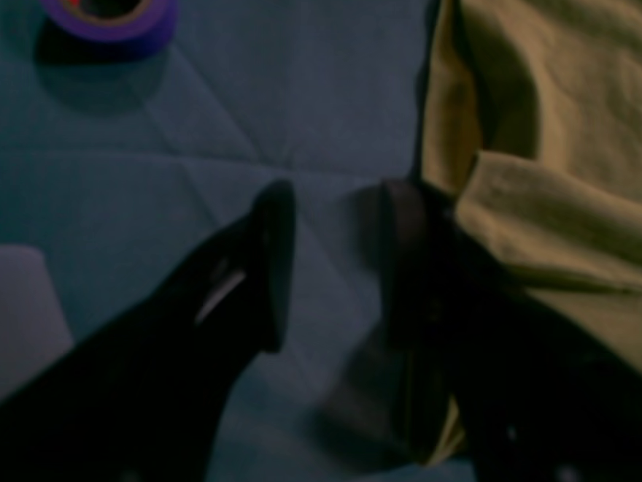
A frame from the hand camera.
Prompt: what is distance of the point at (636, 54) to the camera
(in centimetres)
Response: I'd say 20.8cm.

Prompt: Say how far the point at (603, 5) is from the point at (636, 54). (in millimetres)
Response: roughly 33mm

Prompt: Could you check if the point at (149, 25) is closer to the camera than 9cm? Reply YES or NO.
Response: NO

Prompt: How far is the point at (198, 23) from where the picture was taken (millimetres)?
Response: Around 192mm.

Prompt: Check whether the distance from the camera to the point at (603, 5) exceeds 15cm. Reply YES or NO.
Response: YES

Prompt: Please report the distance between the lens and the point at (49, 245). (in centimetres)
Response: It's about 16.9cm away.

